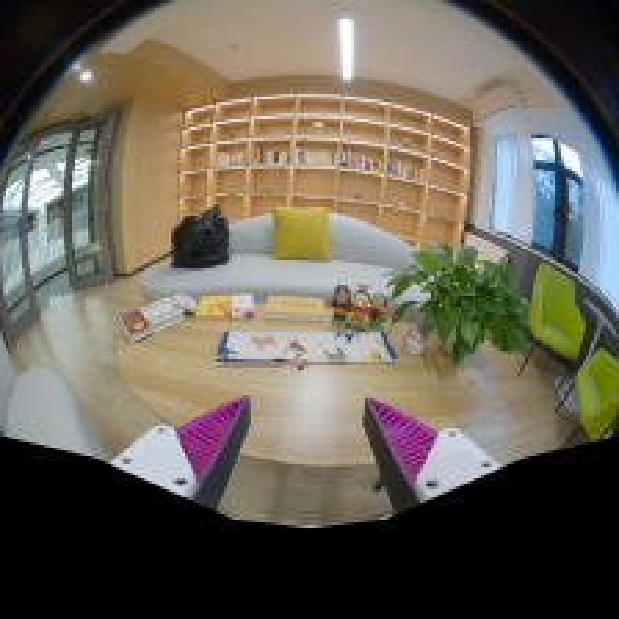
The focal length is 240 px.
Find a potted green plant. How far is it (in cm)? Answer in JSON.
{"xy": [457, 291], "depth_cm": 51.8}
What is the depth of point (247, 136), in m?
2.46
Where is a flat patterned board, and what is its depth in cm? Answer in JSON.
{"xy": [305, 346], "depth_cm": 66.6}
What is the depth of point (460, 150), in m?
2.24
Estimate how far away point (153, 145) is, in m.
1.86
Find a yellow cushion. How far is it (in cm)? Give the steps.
Position in the image: (302, 236)
Edge pixels: (274, 234), (327, 234)
Size in pixels = 327 − 274 = 53 px
True size ≈ 35.9 cm
Depth = focal length × true size ÷ size in pixels = 240 × 35.9 ÷ 53 = 162.6 cm
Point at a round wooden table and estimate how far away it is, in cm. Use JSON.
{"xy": [291, 402], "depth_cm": 49.1}
